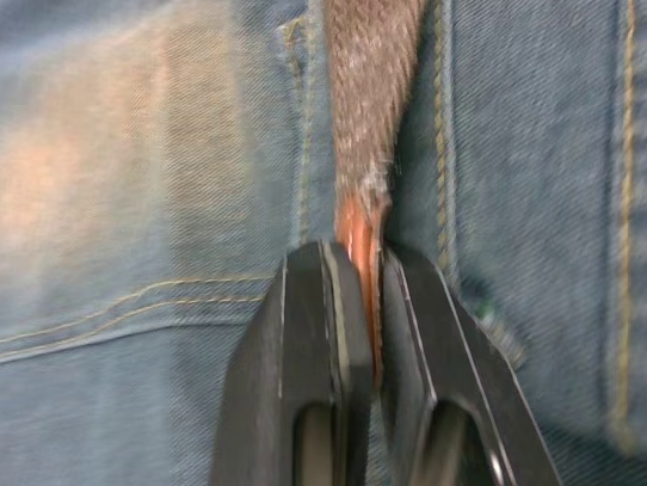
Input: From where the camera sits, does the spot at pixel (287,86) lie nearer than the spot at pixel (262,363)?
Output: nope
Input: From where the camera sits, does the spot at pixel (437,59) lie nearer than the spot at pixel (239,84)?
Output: yep
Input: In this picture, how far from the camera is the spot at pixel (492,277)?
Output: 9.0 centimeters
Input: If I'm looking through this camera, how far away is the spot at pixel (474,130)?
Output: 9.4 centimeters
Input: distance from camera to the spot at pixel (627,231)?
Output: 7.4 centimeters
